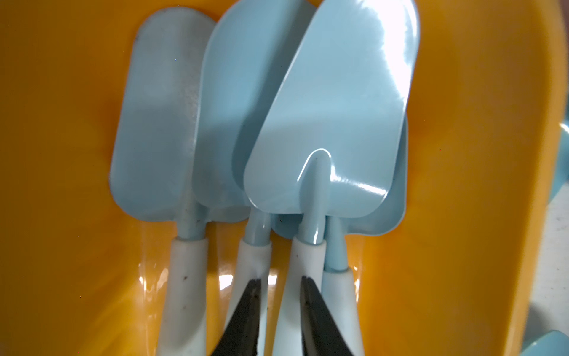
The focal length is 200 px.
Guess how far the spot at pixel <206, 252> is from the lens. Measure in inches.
4.0 inches.

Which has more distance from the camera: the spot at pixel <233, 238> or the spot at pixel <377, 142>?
The spot at pixel <233, 238>.

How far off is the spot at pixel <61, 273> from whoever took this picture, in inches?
3.0 inches.

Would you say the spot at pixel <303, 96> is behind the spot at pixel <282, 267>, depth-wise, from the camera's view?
No.

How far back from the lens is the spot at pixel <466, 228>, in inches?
2.8 inches.

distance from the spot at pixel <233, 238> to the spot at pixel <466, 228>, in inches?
4.1 inches.

